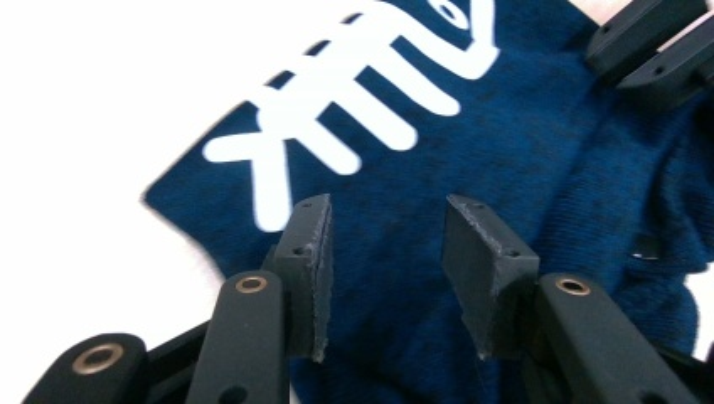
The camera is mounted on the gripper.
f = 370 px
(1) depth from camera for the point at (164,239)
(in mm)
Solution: 153
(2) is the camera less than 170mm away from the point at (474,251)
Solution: yes
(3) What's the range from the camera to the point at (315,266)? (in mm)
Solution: 75
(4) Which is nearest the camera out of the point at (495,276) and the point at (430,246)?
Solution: point at (495,276)
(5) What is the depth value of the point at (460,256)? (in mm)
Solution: 88
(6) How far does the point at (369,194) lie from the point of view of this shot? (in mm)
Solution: 124
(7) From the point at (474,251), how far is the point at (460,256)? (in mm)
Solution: 8
